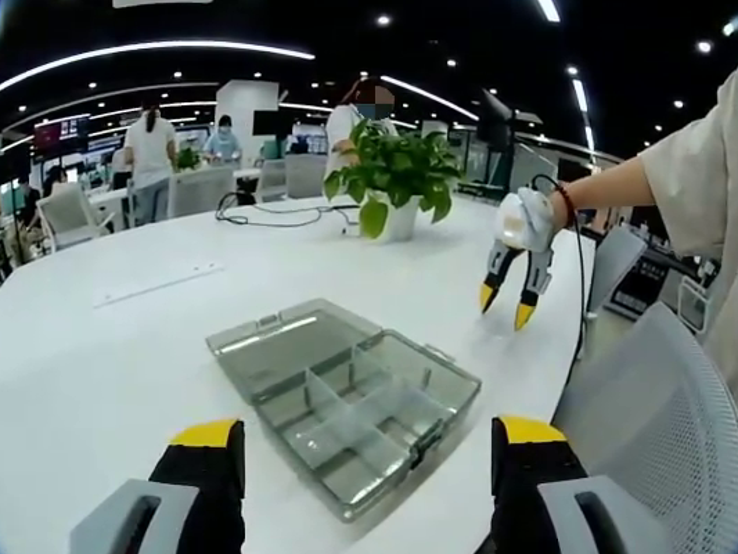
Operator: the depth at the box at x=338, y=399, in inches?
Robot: 7.7 in
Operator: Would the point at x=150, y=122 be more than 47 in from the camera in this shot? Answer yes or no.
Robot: Yes
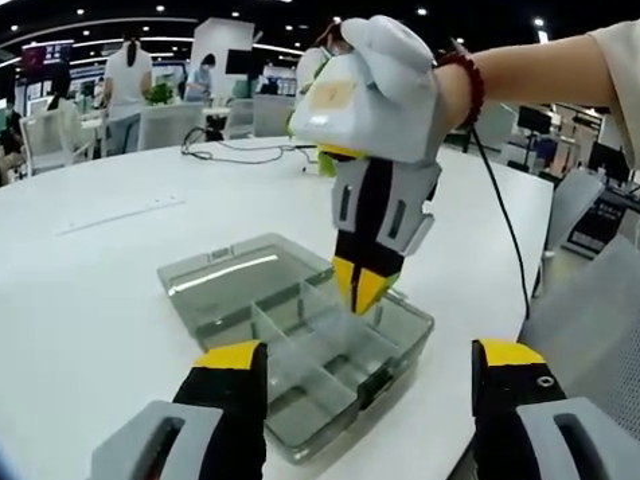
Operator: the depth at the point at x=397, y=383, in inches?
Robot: 8.3 in
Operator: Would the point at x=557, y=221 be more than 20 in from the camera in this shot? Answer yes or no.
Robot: Yes
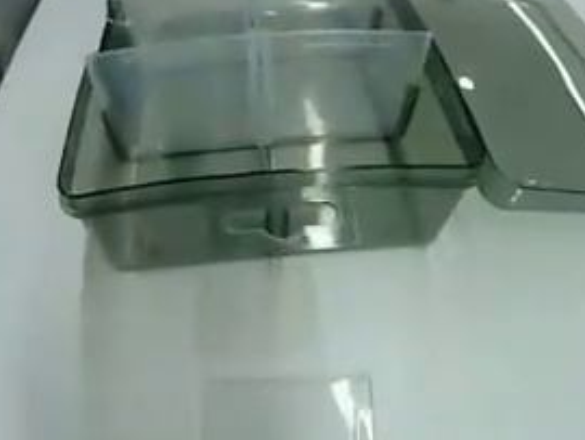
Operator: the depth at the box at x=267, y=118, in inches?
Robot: 6.6 in
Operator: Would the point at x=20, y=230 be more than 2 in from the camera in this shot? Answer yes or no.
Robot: Yes
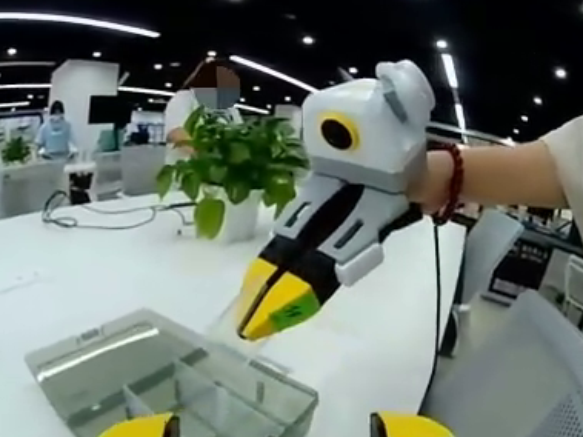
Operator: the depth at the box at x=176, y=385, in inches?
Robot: 9.3 in
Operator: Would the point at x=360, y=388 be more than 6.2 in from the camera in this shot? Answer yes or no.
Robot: Yes
